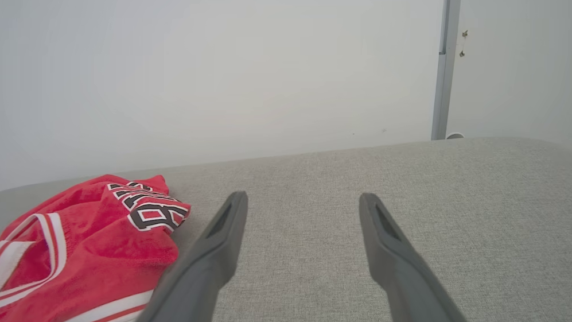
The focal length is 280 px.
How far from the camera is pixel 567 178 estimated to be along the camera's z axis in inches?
12.31

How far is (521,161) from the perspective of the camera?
35.0 centimetres

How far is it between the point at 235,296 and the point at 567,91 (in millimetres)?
787

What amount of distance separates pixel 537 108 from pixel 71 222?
0.848 meters

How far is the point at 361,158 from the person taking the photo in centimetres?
41.0

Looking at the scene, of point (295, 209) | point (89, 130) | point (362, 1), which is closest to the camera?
point (295, 209)

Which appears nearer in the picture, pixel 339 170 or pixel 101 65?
pixel 339 170

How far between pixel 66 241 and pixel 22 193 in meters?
0.408

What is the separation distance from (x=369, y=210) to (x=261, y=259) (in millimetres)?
201

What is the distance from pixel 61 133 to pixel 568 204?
33.29 inches

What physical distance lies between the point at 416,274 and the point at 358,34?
51.7 centimetres

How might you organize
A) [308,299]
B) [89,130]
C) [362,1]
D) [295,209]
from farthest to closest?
[89,130] > [362,1] > [295,209] > [308,299]

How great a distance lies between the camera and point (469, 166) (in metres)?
0.352

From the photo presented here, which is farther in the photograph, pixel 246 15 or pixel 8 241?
pixel 246 15

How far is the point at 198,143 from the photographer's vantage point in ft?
2.034

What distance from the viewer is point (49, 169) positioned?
2.164 feet

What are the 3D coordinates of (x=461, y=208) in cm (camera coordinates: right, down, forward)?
(18.2, 5.0, 28.7)

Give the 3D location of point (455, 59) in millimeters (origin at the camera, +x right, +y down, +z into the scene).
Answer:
(352, -209, 564)

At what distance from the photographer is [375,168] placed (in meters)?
0.375

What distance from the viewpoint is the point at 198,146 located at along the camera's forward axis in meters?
0.624

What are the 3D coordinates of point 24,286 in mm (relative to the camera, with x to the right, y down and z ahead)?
(-201, 96, 223)

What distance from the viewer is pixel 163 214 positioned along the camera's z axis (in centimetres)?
25.8

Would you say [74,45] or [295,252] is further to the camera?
[74,45]
